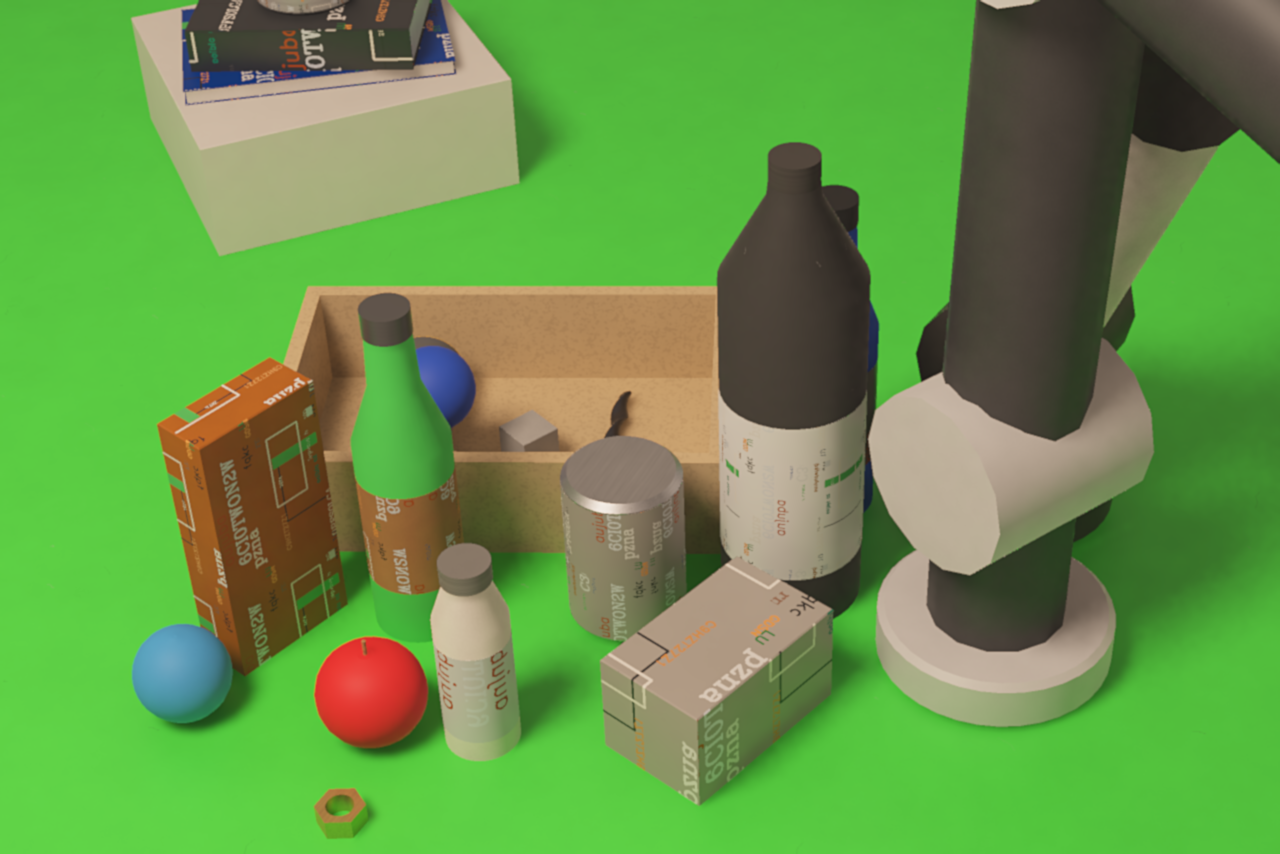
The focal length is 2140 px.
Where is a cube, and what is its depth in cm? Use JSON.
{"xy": [529, 434], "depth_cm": 144.5}
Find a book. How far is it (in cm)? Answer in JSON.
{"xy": [305, 37], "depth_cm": 168.7}
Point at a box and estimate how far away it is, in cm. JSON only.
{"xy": [330, 142], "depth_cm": 167.8}
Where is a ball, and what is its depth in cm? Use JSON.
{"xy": [182, 673], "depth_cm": 124.6}
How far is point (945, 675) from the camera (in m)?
1.244
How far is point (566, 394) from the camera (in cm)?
152.8
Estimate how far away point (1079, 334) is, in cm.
112.4
